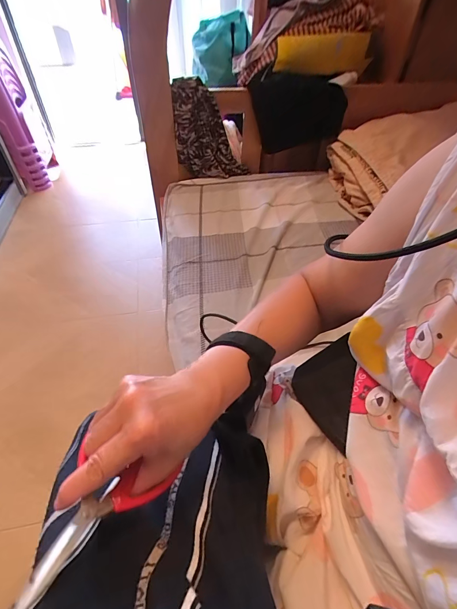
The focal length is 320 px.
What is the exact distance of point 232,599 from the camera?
0.196 metres

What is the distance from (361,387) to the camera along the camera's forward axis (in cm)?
30.2

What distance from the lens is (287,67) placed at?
103.1cm

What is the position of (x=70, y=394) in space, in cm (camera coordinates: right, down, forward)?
(-50.6, 28.7, 103.0)

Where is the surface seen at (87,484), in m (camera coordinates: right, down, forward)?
(-0.092, 0.119, 0.211)

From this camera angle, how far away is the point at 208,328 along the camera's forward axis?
615mm

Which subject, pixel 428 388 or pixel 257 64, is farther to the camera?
pixel 257 64

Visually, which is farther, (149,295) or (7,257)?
(7,257)

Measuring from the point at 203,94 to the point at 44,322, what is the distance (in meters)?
0.961

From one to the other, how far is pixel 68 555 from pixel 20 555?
2.477 feet

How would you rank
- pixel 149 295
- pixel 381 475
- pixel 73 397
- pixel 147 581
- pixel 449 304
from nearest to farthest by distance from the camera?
pixel 147 581 < pixel 449 304 < pixel 381 475 < pixel 73 397 < pixel 149 295

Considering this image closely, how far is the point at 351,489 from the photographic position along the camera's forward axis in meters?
0.292

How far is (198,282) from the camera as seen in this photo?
27.74 inches

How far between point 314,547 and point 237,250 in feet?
1.991

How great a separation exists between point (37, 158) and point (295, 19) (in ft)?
6.938

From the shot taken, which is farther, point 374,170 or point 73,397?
point 73,397

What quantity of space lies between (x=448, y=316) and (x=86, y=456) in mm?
270

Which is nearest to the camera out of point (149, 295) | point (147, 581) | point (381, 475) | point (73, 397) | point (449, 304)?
point (147, 581)

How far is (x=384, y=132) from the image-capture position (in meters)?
0.959

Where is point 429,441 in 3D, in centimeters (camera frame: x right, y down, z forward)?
(14.6, 9.9, 23.2)

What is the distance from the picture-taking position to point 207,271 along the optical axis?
734mm

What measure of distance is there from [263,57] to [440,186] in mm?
1103

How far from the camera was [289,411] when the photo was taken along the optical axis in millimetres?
372
